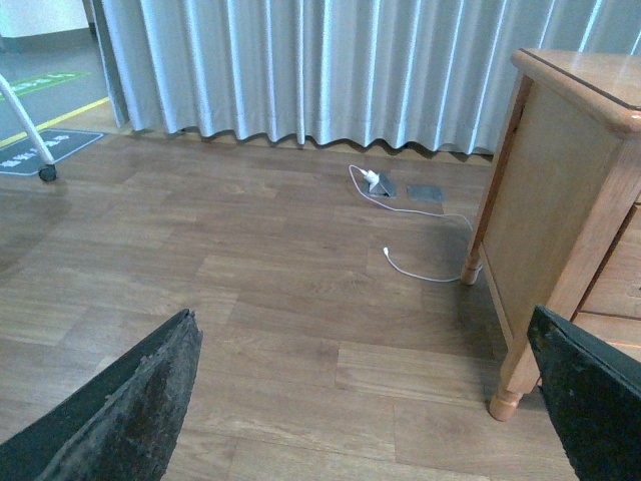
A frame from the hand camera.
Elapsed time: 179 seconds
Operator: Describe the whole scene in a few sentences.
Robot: A room with a brown wood-plank floor has a pale curtain hanging across the back and a wooden piece of furniture with short legs on the right. A white cable runs across the floor from a floor socket, and a white leg with a black wheel stands at the left. Two dark textured gripper fingers reach in from the lower corners.
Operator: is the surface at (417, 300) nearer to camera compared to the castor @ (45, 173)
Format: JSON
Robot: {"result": true}
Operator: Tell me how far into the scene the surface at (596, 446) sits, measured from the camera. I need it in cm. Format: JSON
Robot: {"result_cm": 7.8}
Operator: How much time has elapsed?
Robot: 179 seconds have elapsed.
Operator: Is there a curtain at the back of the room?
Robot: Yes, a pale pleated curtain hangs across the back.
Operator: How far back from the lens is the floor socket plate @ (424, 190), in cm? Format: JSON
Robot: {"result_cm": 143.8}
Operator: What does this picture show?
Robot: It shows an indoor wood-look floor with a wooden cabinet-like piece on the right, a curtain behind, and two dark gripper fingers in the foreground.
